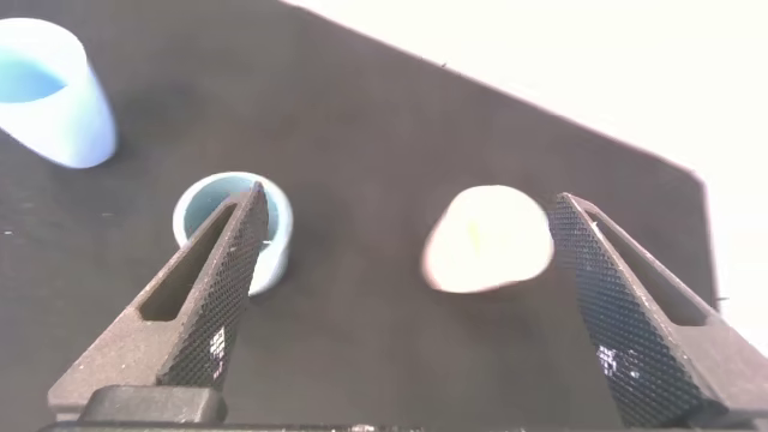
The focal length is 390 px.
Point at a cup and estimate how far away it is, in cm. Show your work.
Location: (57, 120)
Edges: (58, 25), (58, 162)
Size in the image = 162 - 25 = 137 px
True size: about 10.8 cm
Distance from the camera = focal length * true size / size in the image = 390 * 10.8 / 137 = 30.7 cm
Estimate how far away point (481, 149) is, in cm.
47.4
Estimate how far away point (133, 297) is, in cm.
32.2
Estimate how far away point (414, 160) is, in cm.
44.3
